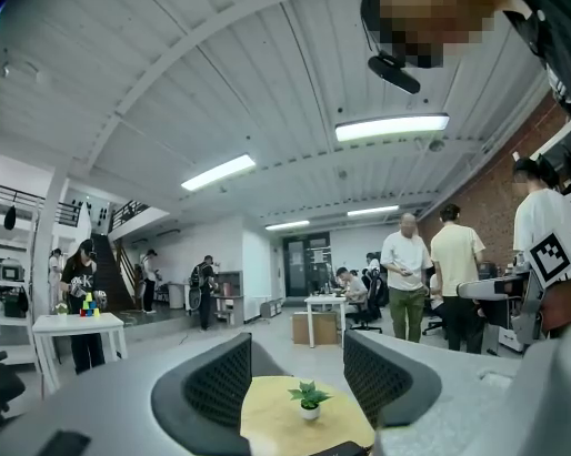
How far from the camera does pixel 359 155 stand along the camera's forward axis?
2.386 m

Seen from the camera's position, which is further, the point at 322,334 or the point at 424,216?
the point at 424,216

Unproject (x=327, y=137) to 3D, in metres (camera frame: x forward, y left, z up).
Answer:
(2.149, -0.545, 1.261)

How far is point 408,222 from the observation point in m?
1.513

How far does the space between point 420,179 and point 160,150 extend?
4.732 metres

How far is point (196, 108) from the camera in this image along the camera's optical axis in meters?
1.603

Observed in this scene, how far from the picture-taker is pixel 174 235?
15.960 ft

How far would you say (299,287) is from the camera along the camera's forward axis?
193.95 inches

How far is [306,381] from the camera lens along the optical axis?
0.485m

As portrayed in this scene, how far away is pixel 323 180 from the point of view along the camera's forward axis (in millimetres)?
3236

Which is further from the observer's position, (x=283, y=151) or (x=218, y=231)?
(x=218, y=231)

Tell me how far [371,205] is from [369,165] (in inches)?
61.66

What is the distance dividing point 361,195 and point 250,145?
2858 millimetres

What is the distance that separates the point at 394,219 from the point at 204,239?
18.607 feet

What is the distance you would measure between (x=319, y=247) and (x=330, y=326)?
2.903m

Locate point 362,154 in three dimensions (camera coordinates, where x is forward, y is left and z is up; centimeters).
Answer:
(235.2, -115.5, 115.5)

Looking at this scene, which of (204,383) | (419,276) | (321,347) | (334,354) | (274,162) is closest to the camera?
(204,383)

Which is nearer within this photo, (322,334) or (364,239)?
(322,334)

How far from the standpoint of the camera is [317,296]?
2592 mm

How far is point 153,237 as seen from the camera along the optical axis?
518.2 centimetres

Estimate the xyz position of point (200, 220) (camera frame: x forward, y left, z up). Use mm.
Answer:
(4630, 2430, 257)

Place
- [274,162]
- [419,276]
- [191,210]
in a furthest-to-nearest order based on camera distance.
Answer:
[191,210]
[274,162]
[419,276]

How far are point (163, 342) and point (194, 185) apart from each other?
2.729 m
